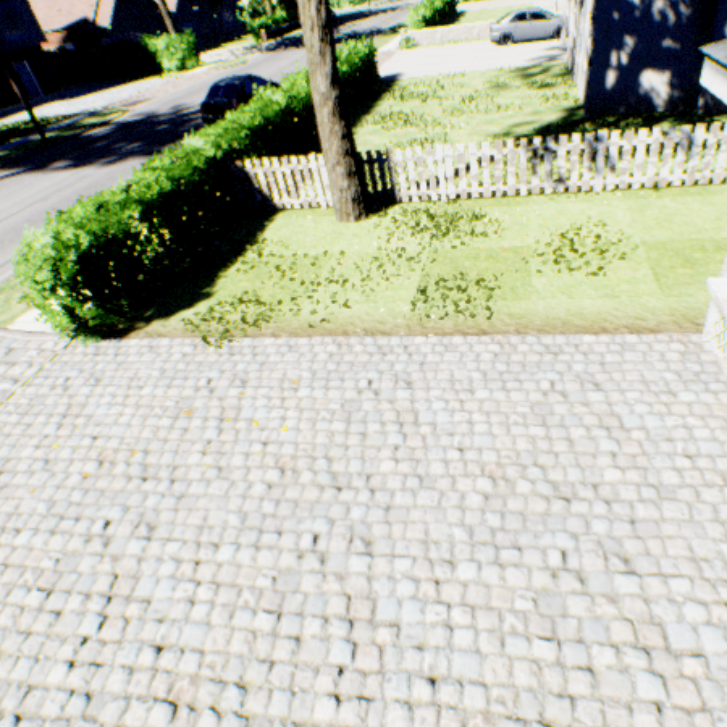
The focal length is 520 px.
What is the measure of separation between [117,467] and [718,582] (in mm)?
6820

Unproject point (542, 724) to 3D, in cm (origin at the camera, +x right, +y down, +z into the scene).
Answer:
(135, 271, 376)

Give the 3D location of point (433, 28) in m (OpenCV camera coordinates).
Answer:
(5.21, -24.14, 36.74)

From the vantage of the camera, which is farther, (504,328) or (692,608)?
(504,328)

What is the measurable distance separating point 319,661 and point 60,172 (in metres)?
21.4

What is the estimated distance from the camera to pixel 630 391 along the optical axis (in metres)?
6.20

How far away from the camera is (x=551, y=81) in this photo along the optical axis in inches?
809

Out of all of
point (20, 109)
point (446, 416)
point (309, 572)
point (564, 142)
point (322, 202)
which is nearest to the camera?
point (309, 572)

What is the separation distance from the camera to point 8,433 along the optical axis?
316 inches

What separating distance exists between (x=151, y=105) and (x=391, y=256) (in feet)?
84.4

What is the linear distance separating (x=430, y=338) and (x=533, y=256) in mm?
2973

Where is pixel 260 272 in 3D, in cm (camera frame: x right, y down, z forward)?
(-201, -186, 1082)

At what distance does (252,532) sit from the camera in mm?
5737

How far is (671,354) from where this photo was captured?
6574mm

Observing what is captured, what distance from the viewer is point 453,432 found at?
20.6ft

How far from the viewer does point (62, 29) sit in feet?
146

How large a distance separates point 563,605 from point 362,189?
9717 millimetres

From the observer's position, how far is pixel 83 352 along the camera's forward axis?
948 cm

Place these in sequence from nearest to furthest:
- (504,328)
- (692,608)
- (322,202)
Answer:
(692,608), (504,328), (322,202)

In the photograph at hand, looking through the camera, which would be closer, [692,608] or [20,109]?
[692,608]

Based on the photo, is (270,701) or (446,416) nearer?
(270,701)

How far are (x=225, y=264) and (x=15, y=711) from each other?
8.36m

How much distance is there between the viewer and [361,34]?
149ft
